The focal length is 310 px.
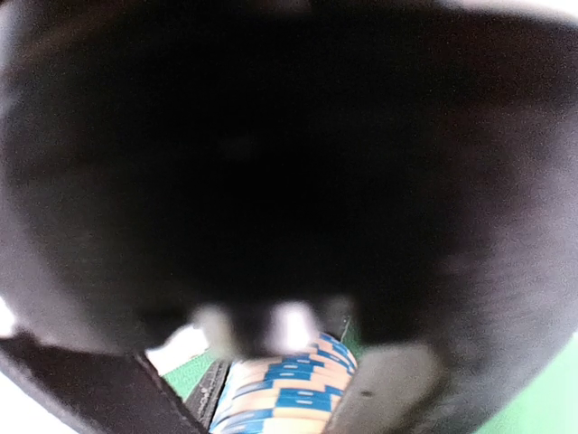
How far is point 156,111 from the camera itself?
0.033m

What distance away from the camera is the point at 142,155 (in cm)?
3.3

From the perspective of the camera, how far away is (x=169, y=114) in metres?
0.033

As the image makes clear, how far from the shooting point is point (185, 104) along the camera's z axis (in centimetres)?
3.2

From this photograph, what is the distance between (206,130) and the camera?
0.108 ft

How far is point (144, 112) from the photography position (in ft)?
0.107
